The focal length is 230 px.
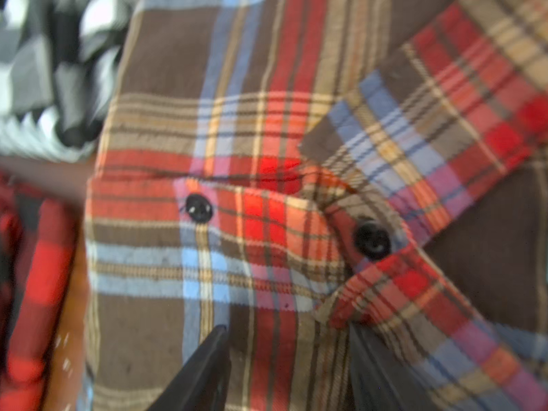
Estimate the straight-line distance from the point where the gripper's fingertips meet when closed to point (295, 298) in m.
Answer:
0.017

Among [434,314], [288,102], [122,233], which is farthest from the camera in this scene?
[122,233]

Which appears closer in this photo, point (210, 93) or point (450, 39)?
point (450, 39)

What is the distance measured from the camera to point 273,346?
0.105 metres

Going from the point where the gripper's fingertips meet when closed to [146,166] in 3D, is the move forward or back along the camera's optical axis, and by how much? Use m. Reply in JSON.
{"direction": "forward", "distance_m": 0.022}

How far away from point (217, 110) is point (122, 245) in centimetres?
8.3

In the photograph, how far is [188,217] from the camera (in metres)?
0.115

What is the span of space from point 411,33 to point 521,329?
107 mm

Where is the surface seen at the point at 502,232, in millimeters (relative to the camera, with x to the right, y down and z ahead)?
(82, 9, 81)

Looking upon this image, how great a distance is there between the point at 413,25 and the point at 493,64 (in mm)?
31

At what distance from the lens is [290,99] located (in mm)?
100

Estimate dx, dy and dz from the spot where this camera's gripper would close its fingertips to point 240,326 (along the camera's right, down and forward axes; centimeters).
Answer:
(-1.8, 0.3, 1.5)

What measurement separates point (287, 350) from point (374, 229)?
64mm

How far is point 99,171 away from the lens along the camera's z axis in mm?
123

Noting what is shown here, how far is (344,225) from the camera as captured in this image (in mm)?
92

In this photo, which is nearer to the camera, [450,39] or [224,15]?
[450,39]

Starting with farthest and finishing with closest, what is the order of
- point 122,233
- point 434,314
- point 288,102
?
point 122,233 → point 288,102 → point 434,314

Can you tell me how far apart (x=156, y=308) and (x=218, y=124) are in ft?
0.312

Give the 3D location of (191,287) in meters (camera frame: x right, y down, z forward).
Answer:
(-0.042, 0.039, 0.119)

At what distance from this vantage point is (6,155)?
202 mm

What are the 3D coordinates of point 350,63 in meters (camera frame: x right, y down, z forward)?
(0.032, -0.055, 0.095)

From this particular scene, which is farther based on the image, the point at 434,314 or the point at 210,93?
the point at 210,93

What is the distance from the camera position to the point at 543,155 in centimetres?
7.6

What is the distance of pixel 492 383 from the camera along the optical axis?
0.071 metres

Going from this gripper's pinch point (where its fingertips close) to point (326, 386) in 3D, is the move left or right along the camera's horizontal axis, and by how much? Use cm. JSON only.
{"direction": "right", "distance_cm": 2.1}

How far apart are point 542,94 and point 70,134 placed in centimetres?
24.5

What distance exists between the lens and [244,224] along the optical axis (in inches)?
4.15
